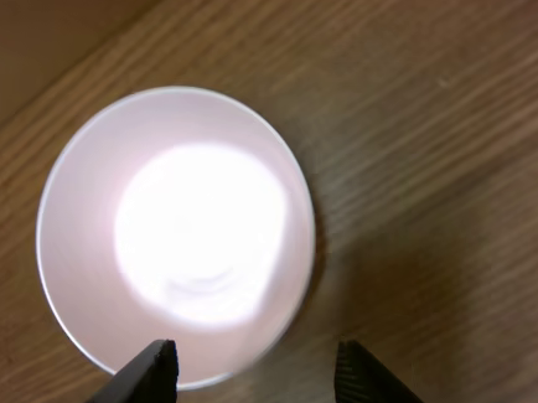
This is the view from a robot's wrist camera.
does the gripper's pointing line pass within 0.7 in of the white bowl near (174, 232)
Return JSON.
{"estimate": false}
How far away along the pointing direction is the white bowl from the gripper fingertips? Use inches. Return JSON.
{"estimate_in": 4.3}
